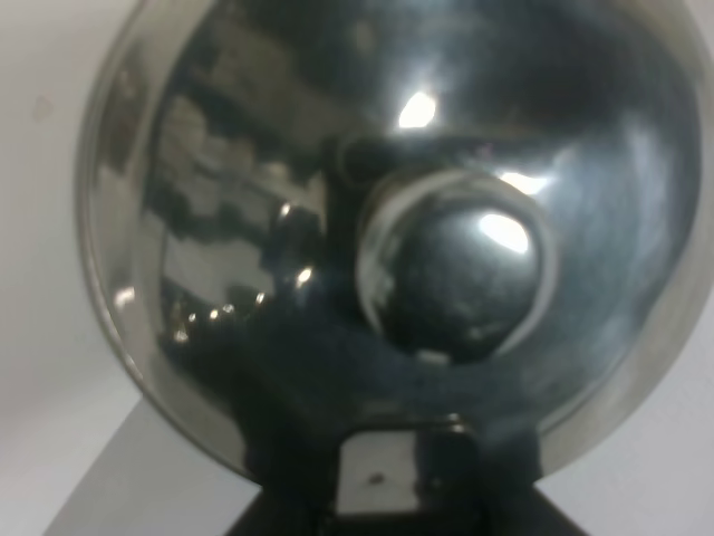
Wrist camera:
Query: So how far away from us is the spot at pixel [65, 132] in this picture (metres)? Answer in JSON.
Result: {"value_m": 0.178}
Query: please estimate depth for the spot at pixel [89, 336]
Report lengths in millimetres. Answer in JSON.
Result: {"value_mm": 230}
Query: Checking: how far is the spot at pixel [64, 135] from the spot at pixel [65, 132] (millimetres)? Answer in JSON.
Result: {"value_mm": 1}
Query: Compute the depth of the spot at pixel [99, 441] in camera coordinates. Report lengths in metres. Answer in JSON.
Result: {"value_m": 0.273}
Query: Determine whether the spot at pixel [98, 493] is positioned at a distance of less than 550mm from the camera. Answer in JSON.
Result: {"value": true}
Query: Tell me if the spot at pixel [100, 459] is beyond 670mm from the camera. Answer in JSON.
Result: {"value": false}
